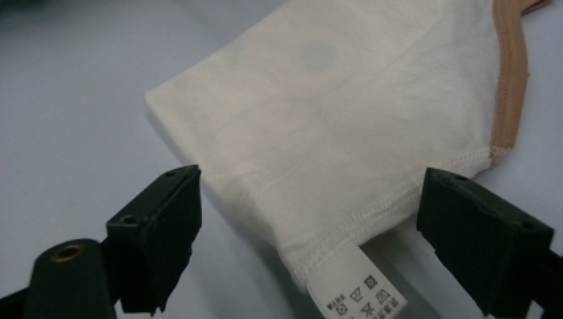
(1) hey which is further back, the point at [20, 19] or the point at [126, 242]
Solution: The point at [20, 19]
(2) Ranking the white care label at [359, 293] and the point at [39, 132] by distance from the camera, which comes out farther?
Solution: The point at [39, 132]
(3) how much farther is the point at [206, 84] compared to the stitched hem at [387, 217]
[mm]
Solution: 80 mm
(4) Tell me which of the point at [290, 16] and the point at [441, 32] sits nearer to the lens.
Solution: The point at [441, 32]
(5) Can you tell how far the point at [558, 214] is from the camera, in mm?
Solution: 109 mm
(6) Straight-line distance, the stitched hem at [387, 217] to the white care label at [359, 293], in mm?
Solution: 22 mm
